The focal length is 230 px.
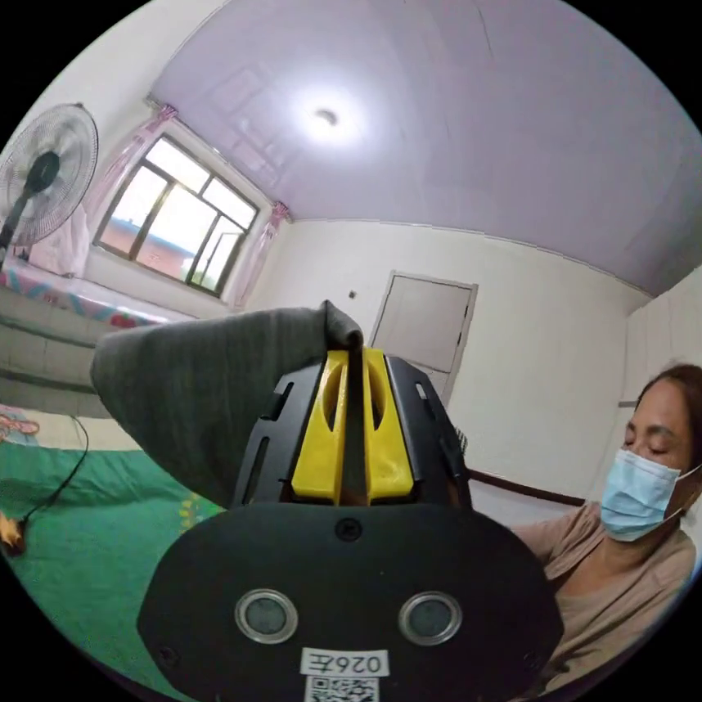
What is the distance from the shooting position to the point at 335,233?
350.2 cm

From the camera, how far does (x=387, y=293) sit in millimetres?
3019

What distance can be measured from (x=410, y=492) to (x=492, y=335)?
115.62 inches

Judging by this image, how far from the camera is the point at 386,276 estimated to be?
305.6cm

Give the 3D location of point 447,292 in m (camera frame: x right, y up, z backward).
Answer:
(1.215, 0.745, -2.721)

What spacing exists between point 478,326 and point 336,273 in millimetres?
2129

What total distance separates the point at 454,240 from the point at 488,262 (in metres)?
0.554

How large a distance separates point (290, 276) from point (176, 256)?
6.146 feet

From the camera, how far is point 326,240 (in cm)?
354.8

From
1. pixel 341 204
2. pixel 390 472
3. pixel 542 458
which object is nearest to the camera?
pixel 390 472

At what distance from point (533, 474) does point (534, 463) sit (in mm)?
155

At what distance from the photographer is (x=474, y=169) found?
176.0 cm

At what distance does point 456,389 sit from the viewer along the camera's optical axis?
254.6 centimetres

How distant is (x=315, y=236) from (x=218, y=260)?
66.32 inches

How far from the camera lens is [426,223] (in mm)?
2933

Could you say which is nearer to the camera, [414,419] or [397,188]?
[414,419]

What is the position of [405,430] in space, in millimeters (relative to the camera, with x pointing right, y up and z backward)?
(19, -28, -78)

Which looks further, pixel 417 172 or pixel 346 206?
pixel 346 206

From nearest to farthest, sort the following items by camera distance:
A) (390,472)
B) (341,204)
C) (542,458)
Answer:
(390,472), (542,458), (341,204)

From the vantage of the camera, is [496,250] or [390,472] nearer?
[390,472]

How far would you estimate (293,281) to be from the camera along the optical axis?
12.051 ft

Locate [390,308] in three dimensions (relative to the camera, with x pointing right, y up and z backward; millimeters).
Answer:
(520, 555, -2973)

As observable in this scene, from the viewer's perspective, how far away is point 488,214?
7.502 ft
